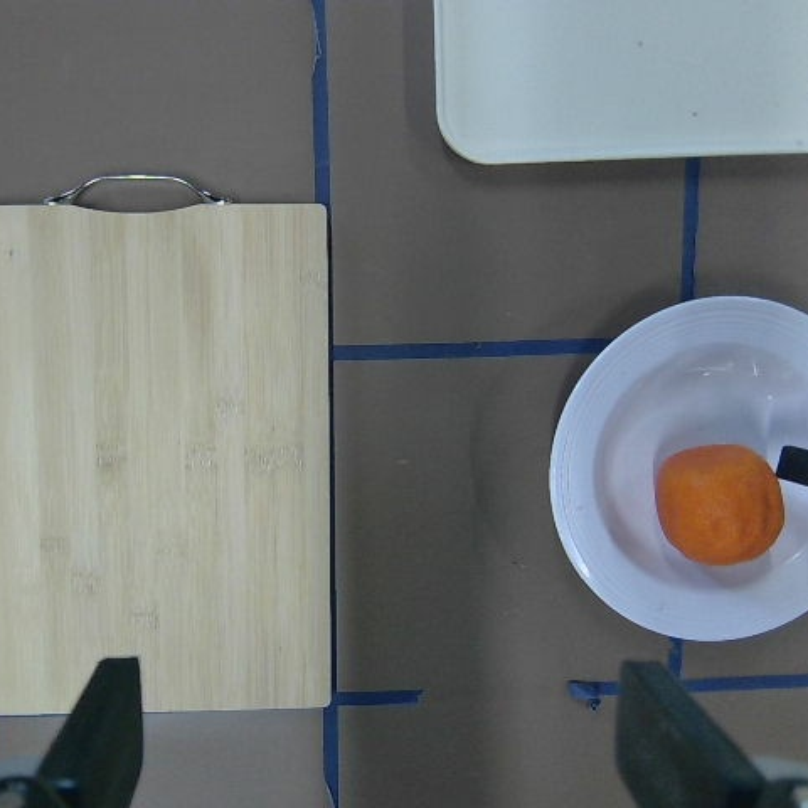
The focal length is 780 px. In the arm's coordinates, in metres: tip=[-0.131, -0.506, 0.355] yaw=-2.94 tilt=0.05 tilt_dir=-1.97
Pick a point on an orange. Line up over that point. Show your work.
Orange: pixel (717, 492)
Where the gripper would land: (319, 457)
Gap right in the picture ≈ 0.241 m
Gap up in the picture ≈ -0.022 m
Picture right, in the arm's axes = (cos(yaw), sin(yaw)) = (cos(-2.94), sin(-2.94)) = (-0.980, -0.200)
Picture up, in the arm's axes = (-sin(yaw), cos(yaw)) = (0.200, -0.980)
Move = gap right × picture right + gap up × picture up = 0.241 × (-0.980, -0.200) + (-0.022) × (0.200, -0.980) = (-0.241, -0.027) m
Goal = tip + move = (-0.131, -0.506) + (-0.241, -0.027) = (-0.372, -0.533) m
Distance to move = √((-0.241)² + (-0.027)²) = 0.243 m
Already lined up (within 0.02 m)? 0.243 ≥ 0.02, so no
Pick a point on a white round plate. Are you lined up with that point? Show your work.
White round plate: pixel (748, 371)
Where the gripper would land: (319, 457)
Gap right in the picture ≈ 0.282 m
Gap up in the picture ≈ 0.051 m
Picture right, in the arm's axes = (cos(yaw), sin(yaw)) = (cos(-2.94), sin(-2.94)) = (-0.980, -0.200)
Picture up, in the arm's axes = (-sin(yaw), cos(yaw)) = (0.200, -0.980)
Move = gap right × picture right + gap up × picture up = 0.282 × (-0.980, -0.200) + 0.051 × (0.200, -0.980) = (-0.266, -0.106) m
Goal = tip + move = (-0.131, -0.506) + (-0.266, -0.106) = (-0.397, -0.612) m
Distance to move = √((-0.266)² + (-0.106)²) = 0.286 m
Lined up (within 0.02 m)? 0.286 ≥ 0.02, so no
